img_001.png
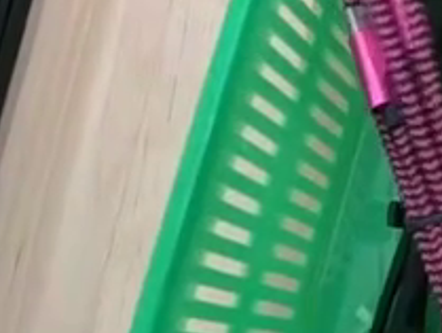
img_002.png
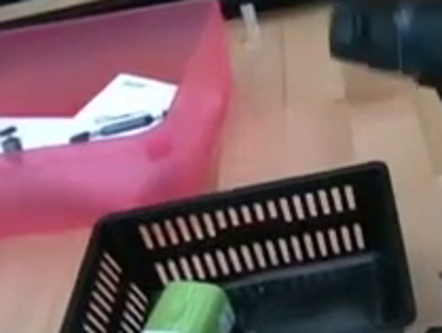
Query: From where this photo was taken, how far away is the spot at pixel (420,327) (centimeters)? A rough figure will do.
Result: ~31 cm
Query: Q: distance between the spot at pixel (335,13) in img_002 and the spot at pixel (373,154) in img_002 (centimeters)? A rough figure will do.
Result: ~23 cm
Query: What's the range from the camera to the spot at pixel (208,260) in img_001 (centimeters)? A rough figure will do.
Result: ~15 cm
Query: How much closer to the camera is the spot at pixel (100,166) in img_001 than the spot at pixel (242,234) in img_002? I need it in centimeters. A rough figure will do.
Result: 15 cm
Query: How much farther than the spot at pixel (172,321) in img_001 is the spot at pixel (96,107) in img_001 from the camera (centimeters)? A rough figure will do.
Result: ~9 cm
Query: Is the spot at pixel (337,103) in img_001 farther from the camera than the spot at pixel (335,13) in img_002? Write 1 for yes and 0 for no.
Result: 0
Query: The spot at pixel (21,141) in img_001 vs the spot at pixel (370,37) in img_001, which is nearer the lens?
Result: the spot at pixel (370,37) in img_001
